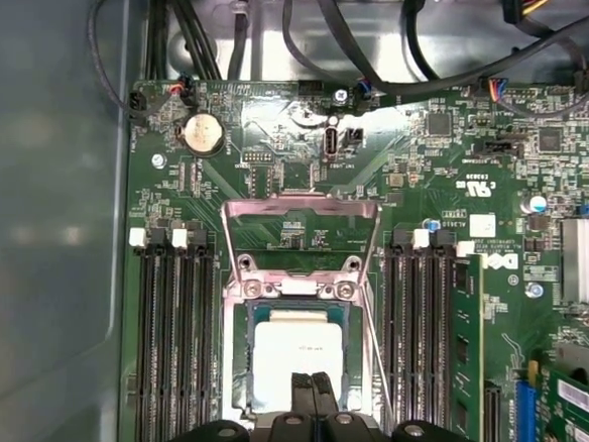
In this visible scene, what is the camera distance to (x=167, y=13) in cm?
22.8

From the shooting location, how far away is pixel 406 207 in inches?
8.14

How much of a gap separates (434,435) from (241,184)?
0.145m

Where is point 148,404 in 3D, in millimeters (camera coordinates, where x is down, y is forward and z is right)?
(93, 200, -74)

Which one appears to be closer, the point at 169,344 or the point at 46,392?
the point at 46,392

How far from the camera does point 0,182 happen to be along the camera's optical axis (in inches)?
4.79

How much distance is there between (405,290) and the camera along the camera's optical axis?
0.660ft

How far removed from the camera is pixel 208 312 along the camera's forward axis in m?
0.202

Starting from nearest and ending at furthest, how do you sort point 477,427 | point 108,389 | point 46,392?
point 46,392 → point 477,427 → point 108,389

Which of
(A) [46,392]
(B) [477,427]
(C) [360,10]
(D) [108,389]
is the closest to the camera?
(A) [46,392]

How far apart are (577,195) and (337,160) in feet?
0.414

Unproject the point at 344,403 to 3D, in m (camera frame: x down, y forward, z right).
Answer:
(0.089, 0.196, 0.025)

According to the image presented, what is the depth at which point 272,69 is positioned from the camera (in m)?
0.225

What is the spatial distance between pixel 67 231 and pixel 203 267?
2.56 inches

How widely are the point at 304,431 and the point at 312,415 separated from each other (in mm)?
18

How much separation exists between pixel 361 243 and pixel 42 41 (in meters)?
0.160

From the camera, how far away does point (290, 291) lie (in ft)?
0.655

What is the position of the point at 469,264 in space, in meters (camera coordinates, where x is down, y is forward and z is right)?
(0.020, 0.182, 0.080)

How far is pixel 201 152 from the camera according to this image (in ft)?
0.669

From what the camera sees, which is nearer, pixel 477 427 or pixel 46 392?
pixel 46 392

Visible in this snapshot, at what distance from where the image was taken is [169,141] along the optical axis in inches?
8.22

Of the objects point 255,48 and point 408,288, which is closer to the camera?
point 408,288

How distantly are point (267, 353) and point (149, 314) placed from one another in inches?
2.46
